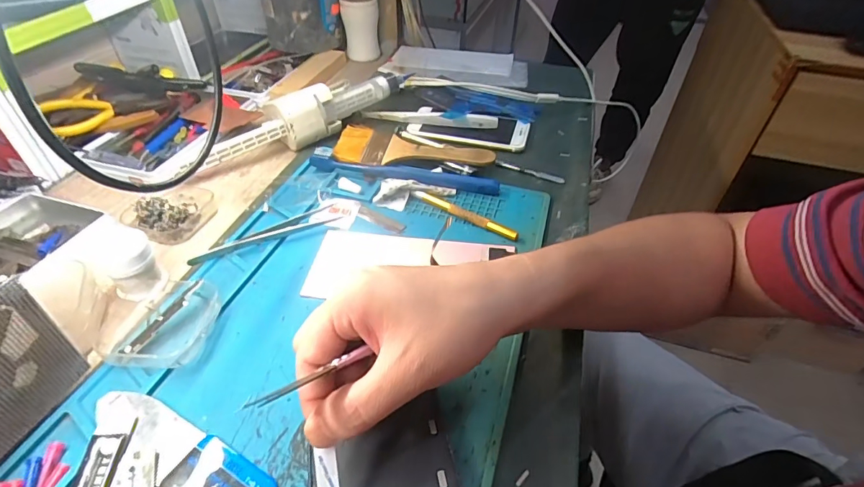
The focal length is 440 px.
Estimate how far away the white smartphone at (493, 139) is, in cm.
51.0
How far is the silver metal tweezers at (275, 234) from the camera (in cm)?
36.5
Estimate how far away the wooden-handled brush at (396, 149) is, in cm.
46.1
